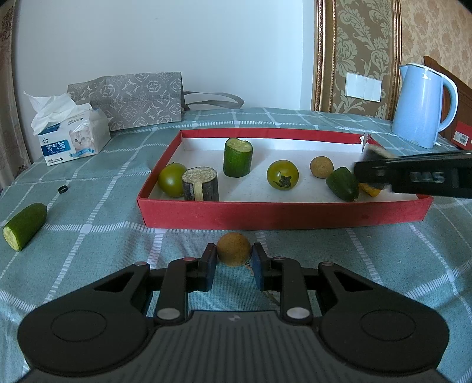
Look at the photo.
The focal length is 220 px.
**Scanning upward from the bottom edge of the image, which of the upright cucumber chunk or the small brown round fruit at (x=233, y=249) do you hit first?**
the small brown round fruit

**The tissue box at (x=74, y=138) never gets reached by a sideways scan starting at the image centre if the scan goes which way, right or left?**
right

